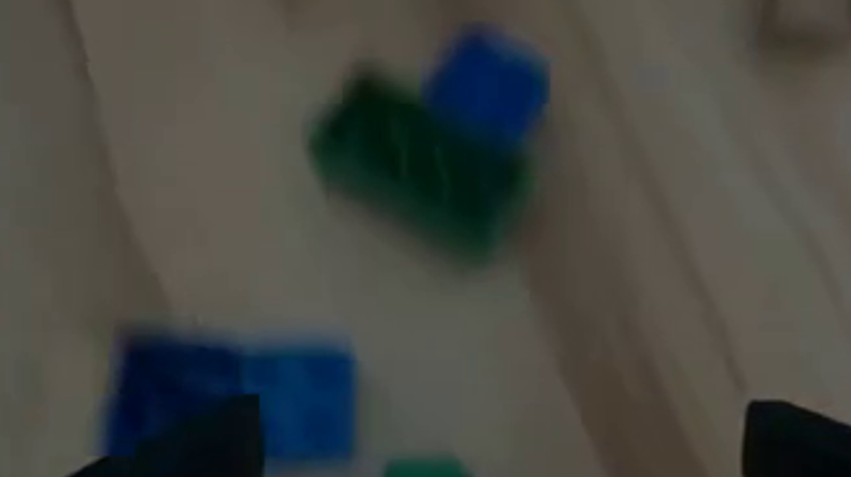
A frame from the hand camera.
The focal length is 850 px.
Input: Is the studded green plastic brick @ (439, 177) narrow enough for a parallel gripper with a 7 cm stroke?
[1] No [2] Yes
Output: [2] Yes
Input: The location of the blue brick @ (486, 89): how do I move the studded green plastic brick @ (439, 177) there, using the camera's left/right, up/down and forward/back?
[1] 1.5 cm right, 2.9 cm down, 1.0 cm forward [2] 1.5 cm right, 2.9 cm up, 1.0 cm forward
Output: [2] 1.5 cm right, 2.9 cm up, 1.0 cm forward
